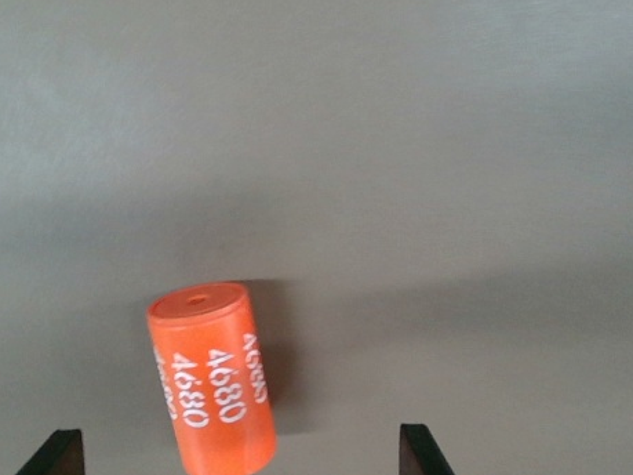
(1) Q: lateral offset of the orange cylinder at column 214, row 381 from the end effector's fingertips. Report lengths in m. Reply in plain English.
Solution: To be in line with the orange cylinder at column 214, row 381, the fingertips should slide 0.017 m left.
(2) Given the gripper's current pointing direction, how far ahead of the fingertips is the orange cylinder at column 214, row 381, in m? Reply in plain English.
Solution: Only counting the approach direction, the orange cylinder at column 214, row 381 is forward of the fingertip plane by 0.059 m.
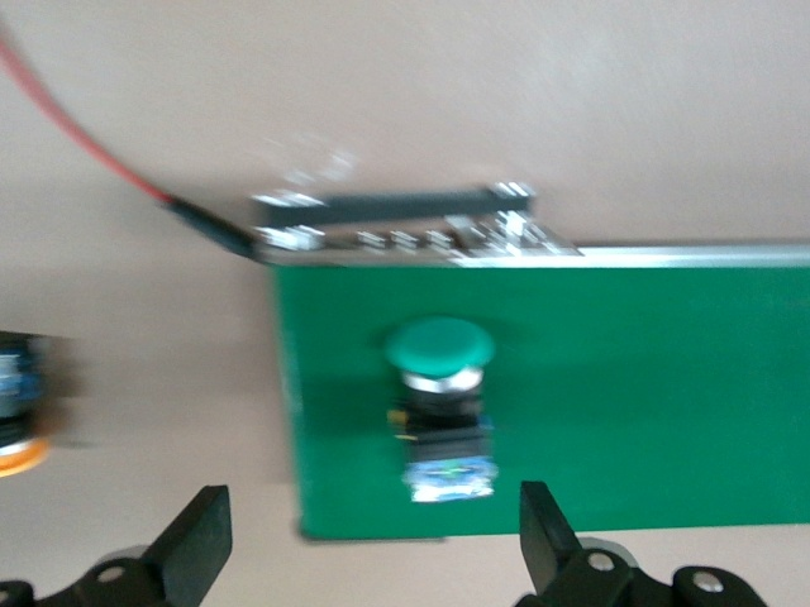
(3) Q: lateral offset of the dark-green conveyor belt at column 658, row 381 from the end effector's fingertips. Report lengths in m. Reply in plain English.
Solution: To be in line with the dark-green conveyor belt at column 658, row 381, the fingertips should slide 0.127 m right.
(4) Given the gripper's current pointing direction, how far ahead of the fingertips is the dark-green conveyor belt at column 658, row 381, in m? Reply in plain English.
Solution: Only counting the approach direction, the dark-green conveyor belt at column 658, row 381 is forward of the fingertip plane by 0.066 m.
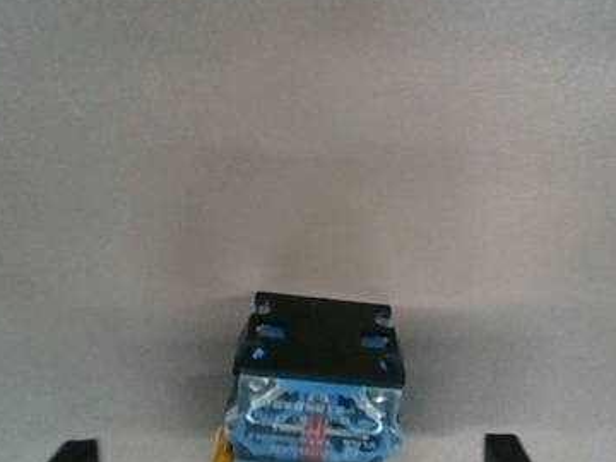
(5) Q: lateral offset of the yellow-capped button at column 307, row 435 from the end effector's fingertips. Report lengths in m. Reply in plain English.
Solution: To be in line with the yellow-capped button at column 307, row 435, the fingertips should slide 0.004 m right.
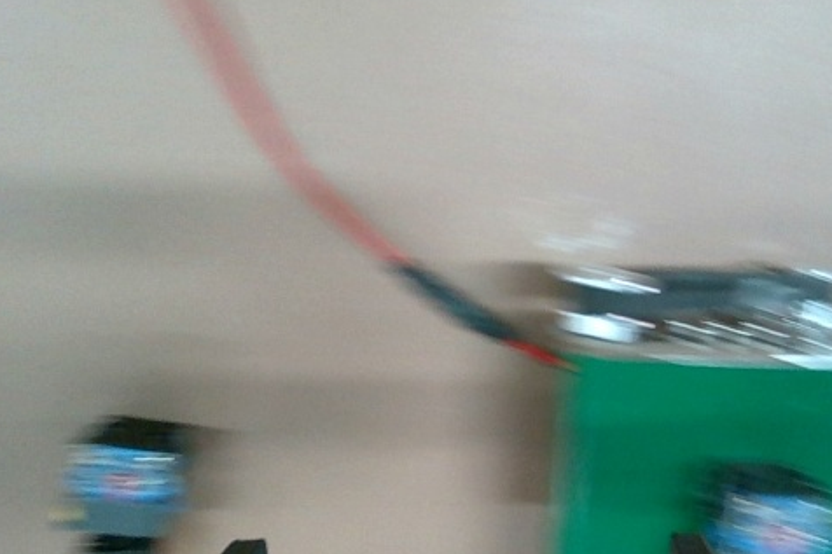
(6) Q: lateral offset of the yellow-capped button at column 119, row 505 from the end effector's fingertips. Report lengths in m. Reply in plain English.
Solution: To be in line with the yellow-capped button at column 119, row 505, the fingertips should slide 0.149 m left.
